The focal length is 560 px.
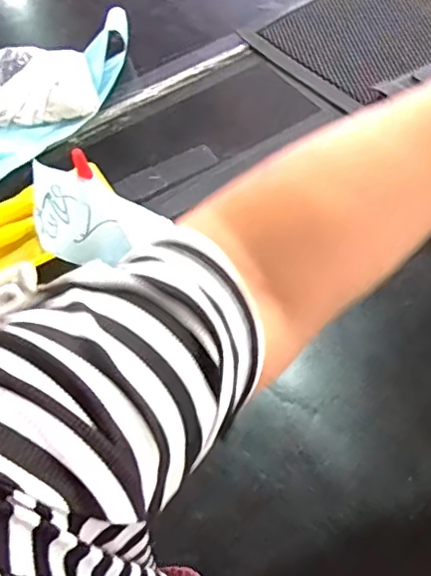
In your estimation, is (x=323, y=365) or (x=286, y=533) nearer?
(x=286, y=533)

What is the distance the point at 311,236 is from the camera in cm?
30.6

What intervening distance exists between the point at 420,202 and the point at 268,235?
3.53 inches

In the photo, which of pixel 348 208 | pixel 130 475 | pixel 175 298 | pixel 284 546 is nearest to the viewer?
pixel 130 475

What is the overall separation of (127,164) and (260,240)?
1.757 ft

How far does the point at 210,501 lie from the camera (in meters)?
0.56

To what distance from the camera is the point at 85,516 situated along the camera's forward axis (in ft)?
0.69

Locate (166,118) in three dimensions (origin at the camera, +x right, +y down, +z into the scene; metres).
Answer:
(-0.074, -0.260, 0.852)

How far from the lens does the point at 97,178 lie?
665 mm

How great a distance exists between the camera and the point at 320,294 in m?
0.32

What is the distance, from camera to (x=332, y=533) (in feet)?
1.75

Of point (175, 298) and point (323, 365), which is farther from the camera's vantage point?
point (323, 365)

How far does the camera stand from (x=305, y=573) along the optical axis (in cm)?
51.8

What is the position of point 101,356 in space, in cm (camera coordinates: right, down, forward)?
(-4.7, 2.7, 23.6)

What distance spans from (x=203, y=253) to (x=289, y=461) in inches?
13.31

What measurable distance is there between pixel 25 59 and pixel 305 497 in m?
0.71

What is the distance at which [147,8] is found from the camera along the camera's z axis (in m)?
1.03

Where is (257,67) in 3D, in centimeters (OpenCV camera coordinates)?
(6.8, -35.5, 88.6)

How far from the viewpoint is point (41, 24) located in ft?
4.08

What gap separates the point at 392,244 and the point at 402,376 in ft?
1.04

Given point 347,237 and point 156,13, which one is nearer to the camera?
point 347,237

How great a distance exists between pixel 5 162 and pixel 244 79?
380 mm

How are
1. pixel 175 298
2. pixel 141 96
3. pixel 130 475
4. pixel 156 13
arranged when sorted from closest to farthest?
pixel 130 475, pixel 175 298, pixel 141 96, pixel 156 13
